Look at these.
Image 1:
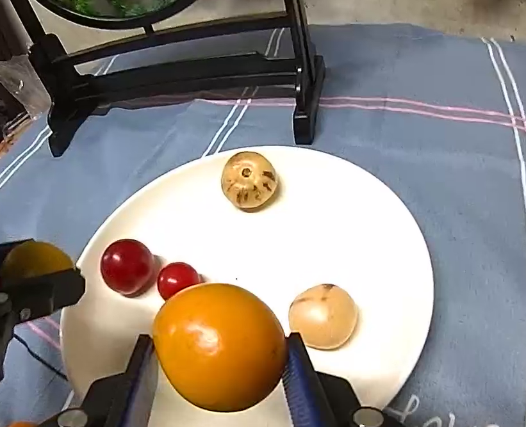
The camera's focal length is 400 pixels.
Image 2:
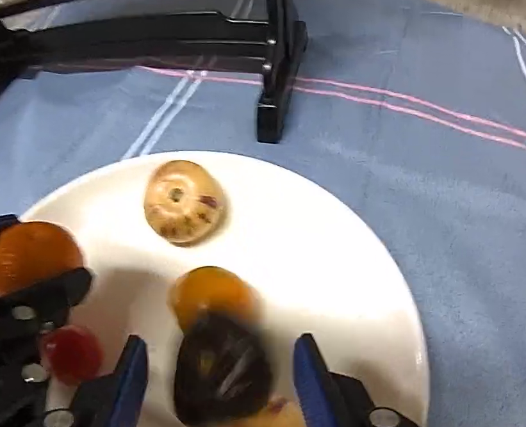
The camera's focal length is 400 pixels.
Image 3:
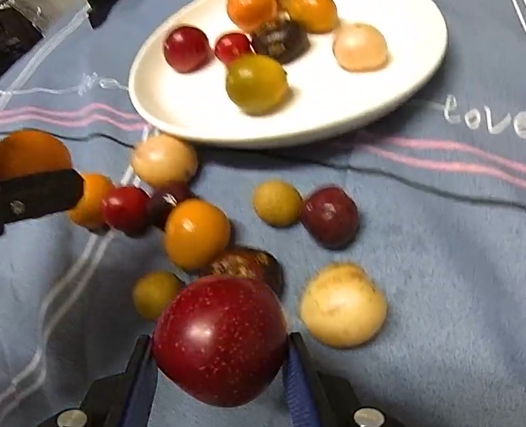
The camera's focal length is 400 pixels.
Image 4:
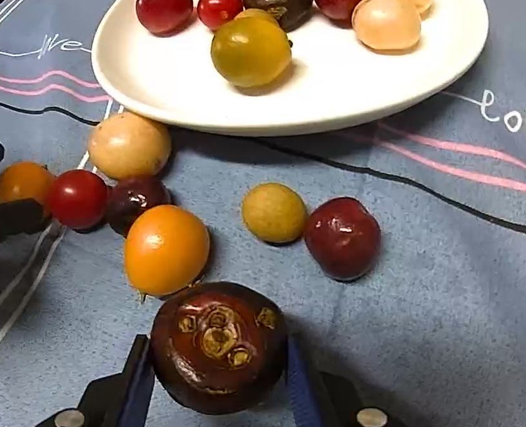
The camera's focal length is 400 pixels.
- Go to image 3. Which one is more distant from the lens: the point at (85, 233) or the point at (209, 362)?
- the point at (85, 233)
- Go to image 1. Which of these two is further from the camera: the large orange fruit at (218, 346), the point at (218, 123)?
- the point at (218, 123)
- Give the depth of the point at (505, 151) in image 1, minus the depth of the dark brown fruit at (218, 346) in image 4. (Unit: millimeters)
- 193 mm
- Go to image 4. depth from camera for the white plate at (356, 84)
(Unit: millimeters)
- 202 mm
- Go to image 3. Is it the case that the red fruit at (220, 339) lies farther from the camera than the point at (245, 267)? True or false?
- false
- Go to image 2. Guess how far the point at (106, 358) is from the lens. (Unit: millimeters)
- 187 mm
